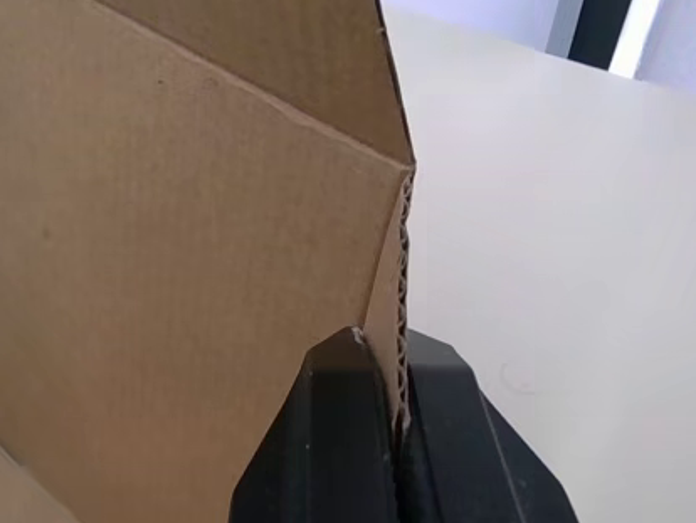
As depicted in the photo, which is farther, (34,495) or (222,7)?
(34,495)

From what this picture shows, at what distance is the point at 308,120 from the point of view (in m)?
0.100

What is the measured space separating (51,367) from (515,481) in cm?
16.1

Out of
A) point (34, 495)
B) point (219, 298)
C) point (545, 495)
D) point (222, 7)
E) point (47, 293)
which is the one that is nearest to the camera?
point (545, 495)

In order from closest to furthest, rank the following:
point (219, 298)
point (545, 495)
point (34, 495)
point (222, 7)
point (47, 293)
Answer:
1. point (545, 495)
2. point (222, 7)
3. point (219, 298)
4. point (47, 293)
5. point (34, 495)

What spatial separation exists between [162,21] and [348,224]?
0.050 m

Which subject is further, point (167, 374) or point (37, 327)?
point (37, 327)

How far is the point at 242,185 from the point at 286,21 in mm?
31

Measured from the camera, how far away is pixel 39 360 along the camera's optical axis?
191 mm

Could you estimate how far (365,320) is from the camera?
0.337 feet

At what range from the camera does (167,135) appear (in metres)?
0.123

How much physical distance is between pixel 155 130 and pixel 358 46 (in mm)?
54

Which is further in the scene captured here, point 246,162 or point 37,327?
point 37,327

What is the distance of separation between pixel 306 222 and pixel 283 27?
0.030m

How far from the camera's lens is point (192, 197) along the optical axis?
4.89 inches

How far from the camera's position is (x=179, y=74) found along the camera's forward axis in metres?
0.116

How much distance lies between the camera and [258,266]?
0.119 m

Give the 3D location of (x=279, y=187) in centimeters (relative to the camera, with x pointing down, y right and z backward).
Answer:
(-1.2, -1.1, -10.9)

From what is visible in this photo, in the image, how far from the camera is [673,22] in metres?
0.649

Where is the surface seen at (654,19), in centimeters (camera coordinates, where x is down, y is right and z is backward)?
(-23.3, 29.6, -65.1)

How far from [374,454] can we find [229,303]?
0.069 metres

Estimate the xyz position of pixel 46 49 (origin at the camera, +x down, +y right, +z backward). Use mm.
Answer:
(-45, -65, -139)

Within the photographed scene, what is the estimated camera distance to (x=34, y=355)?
0.627 ft
